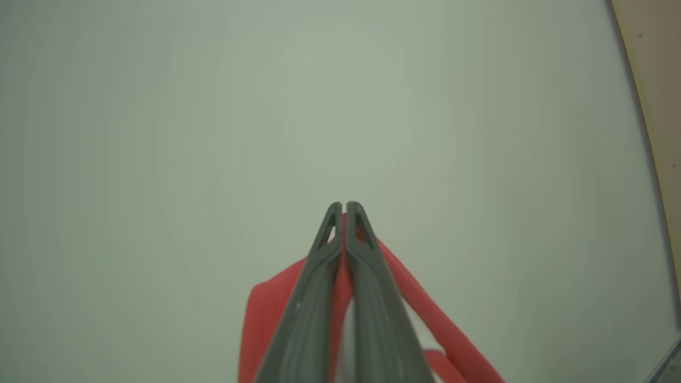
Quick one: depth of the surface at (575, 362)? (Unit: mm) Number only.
647

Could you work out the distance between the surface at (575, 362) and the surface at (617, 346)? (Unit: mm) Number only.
218

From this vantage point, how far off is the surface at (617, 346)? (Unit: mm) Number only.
716

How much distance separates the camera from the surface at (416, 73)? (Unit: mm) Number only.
589

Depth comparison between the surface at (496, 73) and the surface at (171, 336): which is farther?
surface at (496, 73)

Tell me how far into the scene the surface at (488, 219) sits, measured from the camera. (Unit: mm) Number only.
616

